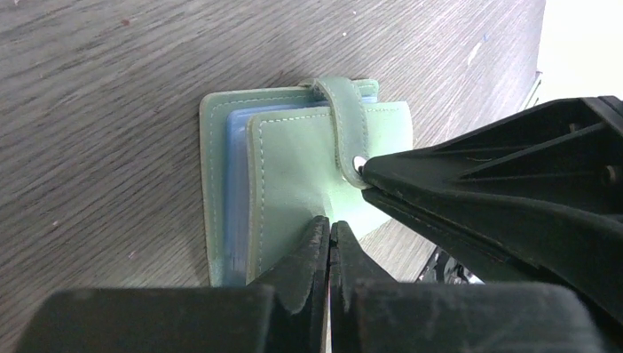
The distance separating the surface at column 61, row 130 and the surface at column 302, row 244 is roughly 6.6 cm.
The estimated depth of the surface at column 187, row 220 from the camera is 12.8 cm.
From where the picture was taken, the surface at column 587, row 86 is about 55.4 cm away.
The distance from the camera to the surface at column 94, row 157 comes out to 10.1 cm.
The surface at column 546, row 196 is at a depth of 10.7 cm.
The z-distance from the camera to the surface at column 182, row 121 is 11.8 cm.
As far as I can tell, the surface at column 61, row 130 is 9.4 cm from the camera.
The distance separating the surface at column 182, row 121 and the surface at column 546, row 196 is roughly 11.0 cm.
